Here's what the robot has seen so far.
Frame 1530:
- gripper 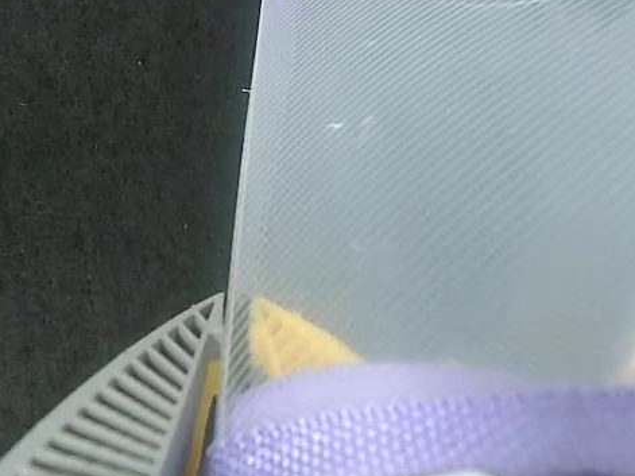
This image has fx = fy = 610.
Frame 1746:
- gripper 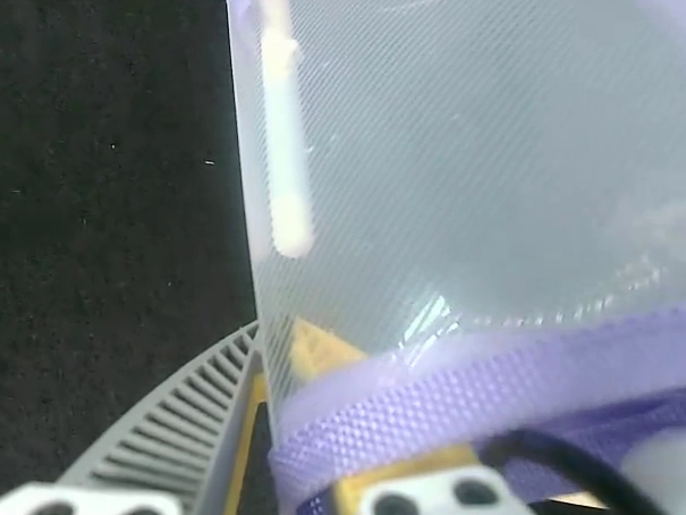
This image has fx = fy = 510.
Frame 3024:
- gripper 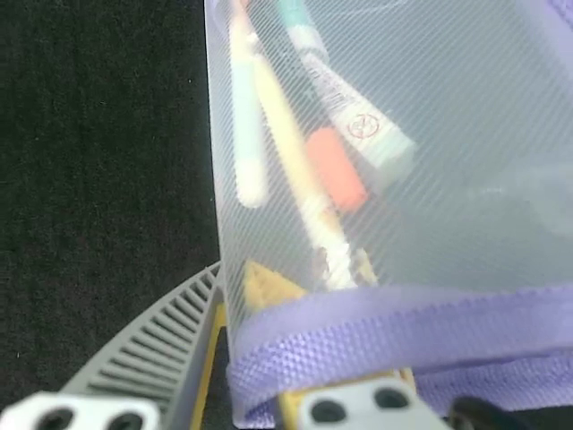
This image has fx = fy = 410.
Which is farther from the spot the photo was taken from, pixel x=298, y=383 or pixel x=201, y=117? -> Pixel x=201, y=117.
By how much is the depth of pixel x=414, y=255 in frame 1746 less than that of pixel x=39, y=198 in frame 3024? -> 6.2cm.
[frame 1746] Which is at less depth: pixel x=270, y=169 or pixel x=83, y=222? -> Pixel x=270, y=169.
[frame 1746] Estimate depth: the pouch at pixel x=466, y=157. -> 18.7cm.
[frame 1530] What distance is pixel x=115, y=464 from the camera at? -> 8.4cm.
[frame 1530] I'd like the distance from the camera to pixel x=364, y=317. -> 19.7cm.
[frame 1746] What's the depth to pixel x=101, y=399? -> 25.6cm.
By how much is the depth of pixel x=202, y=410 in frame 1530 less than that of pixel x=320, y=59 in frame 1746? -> 8.0cm.
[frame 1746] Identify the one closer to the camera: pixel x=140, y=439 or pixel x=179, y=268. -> Pixel x=140, y=439.
